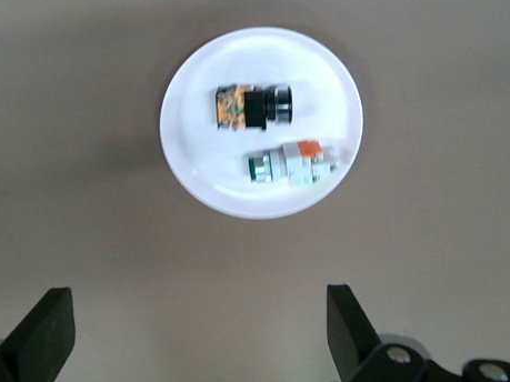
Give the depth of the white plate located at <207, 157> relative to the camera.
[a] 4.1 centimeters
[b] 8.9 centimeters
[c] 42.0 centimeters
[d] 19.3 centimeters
[c]
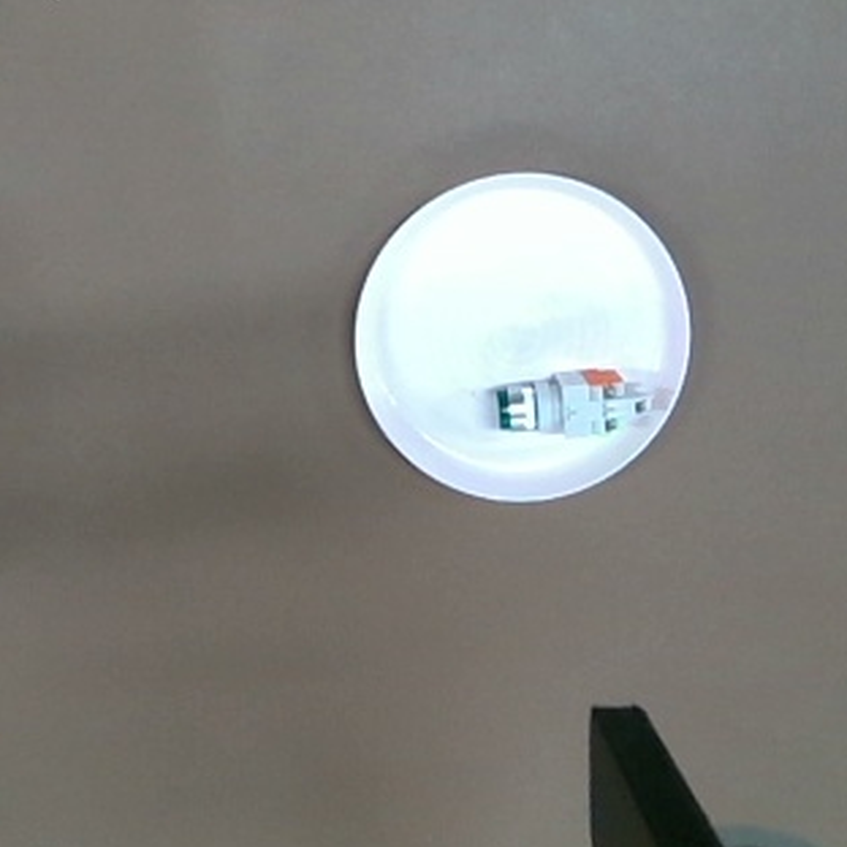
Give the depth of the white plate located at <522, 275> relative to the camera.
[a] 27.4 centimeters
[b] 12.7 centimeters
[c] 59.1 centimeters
[c]
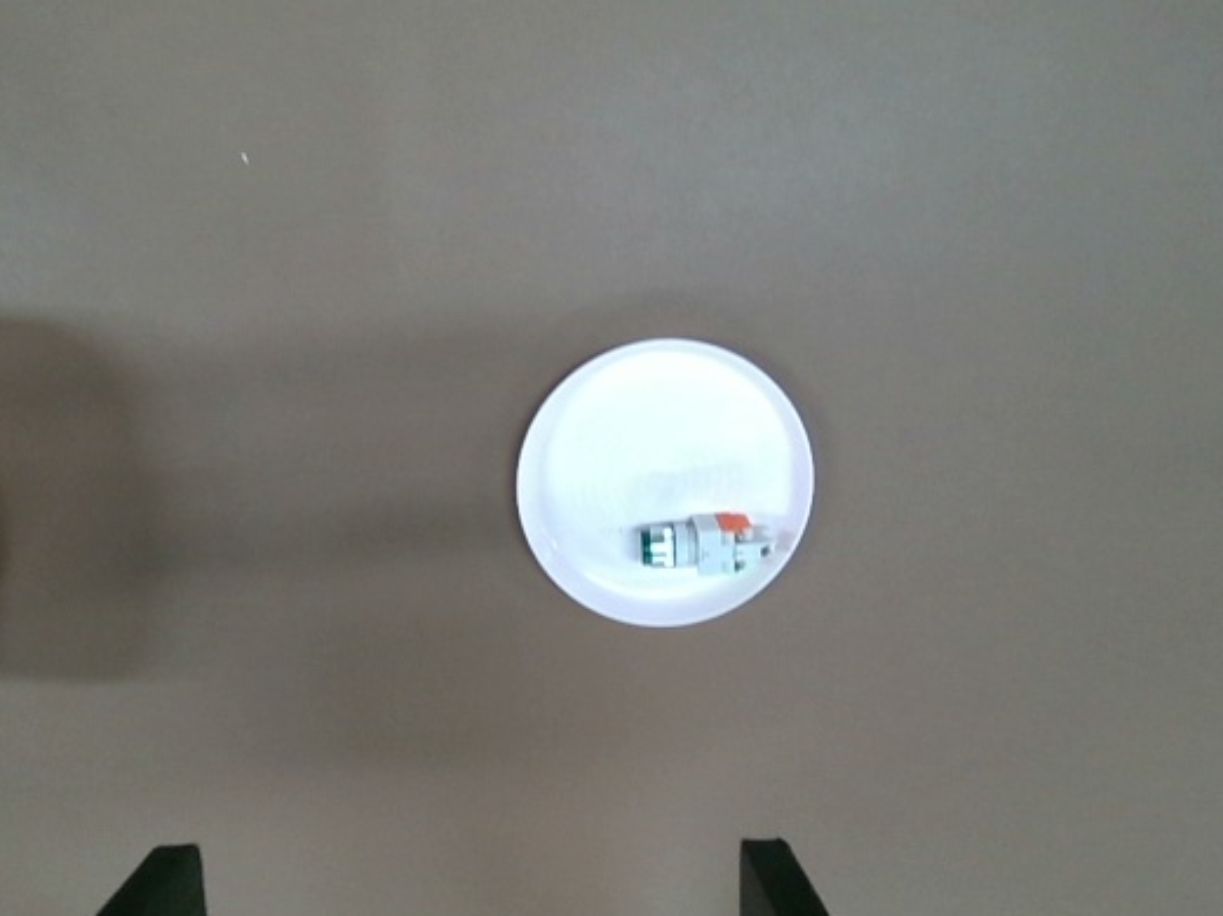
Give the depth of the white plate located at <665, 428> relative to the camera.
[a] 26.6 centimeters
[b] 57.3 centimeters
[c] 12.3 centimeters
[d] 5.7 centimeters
[b]
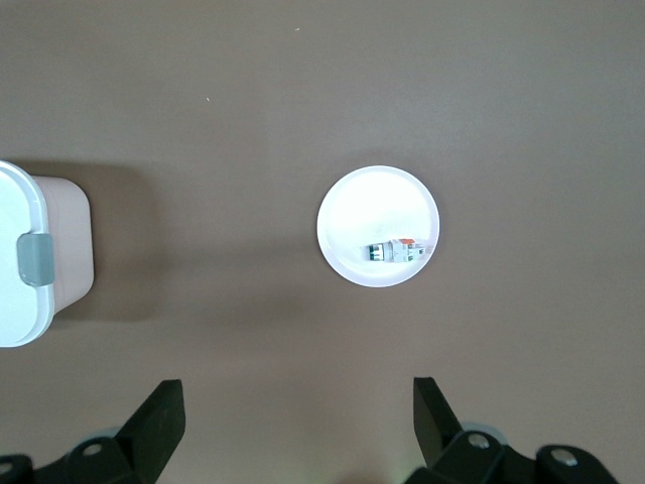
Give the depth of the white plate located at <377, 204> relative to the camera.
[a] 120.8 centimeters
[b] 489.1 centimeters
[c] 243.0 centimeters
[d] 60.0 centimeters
[d]
